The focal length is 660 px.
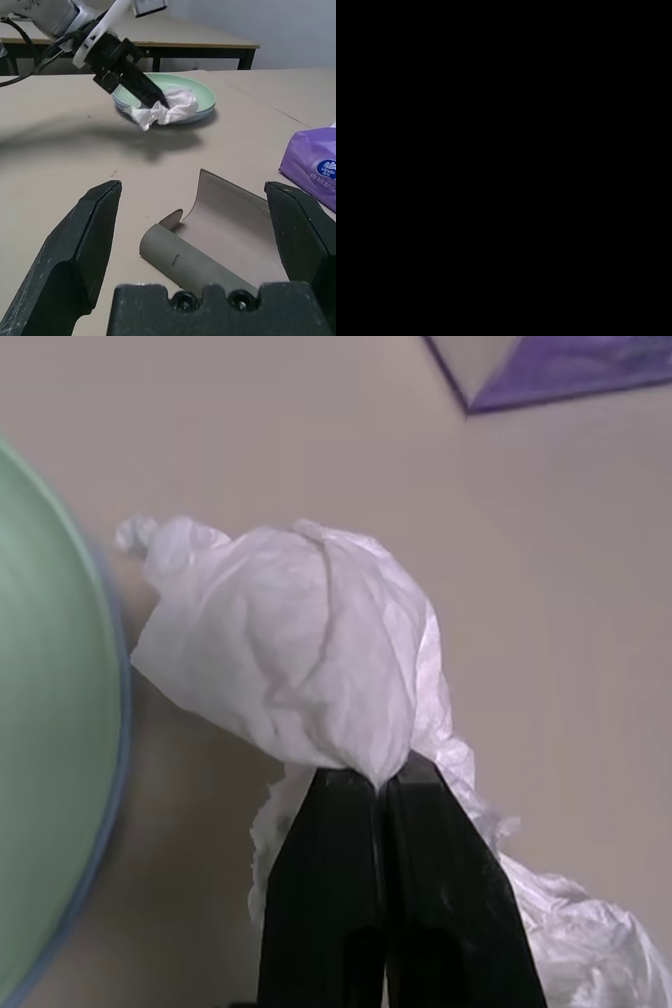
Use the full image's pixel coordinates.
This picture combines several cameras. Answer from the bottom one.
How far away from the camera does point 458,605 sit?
8.38 inches

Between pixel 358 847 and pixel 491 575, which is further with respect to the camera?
pixel 491 575

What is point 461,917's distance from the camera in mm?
76

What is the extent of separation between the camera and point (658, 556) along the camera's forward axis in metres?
0.24

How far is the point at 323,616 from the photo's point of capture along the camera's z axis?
11.2cm

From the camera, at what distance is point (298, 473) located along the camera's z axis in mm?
218

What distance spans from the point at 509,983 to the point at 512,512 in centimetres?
19.2

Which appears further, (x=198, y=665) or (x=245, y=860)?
(x=245, y=860)

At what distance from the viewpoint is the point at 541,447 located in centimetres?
24.9

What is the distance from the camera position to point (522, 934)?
75mm

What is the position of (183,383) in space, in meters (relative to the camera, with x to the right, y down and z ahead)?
(-0.052, -0.098, 0.220)

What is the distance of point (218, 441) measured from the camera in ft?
0.70

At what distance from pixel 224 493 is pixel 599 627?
0.432ft

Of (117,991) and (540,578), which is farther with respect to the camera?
(540,578)

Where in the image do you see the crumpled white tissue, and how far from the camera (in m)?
(290, 659), 0.108 m

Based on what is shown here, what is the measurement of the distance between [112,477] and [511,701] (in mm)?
141

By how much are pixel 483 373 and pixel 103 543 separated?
0.473 feet

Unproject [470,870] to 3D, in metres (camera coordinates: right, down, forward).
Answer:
(0.017, 0.025, 0.083)
